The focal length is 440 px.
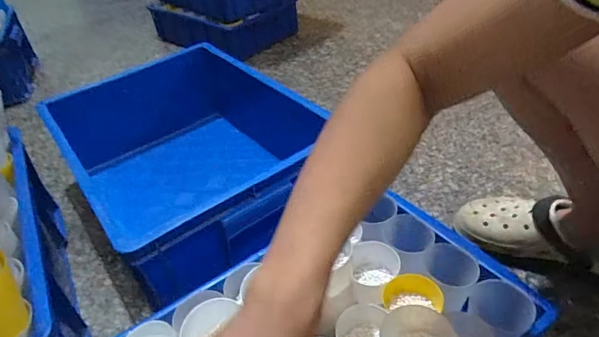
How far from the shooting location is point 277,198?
0.586 m

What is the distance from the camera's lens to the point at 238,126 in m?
0.919

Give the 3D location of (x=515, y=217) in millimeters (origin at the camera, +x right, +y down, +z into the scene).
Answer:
(299, 68, 608)

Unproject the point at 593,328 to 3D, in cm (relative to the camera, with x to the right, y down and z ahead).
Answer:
(35.8, 19.5, 53.3)

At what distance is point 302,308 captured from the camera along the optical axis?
0.831ft

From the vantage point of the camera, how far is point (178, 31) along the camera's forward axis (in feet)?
4.121

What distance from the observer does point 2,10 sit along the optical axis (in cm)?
111.9

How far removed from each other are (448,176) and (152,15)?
986 millimetres

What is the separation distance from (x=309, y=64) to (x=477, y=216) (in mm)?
662

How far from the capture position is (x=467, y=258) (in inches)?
19.86

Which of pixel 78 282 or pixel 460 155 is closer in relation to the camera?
pixel 78 282

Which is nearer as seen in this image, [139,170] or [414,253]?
[414,253]

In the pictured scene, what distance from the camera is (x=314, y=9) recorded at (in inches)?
56.42

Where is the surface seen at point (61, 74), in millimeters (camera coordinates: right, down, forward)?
(-665, -263, 1222)

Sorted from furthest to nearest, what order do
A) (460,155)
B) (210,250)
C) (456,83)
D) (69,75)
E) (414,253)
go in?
(69,75) > (460,155) > (210,250) > (414,253) > (456,83)

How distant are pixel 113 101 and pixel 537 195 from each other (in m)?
0.794

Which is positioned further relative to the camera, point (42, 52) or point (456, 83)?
point (42, 52)

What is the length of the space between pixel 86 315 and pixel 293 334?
0.487 m

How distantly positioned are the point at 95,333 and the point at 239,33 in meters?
0.851

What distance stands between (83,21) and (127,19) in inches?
7.29

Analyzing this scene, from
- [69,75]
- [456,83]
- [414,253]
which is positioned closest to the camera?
[456,83]

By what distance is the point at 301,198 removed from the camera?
28.2 cm

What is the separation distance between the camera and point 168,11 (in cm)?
125.8
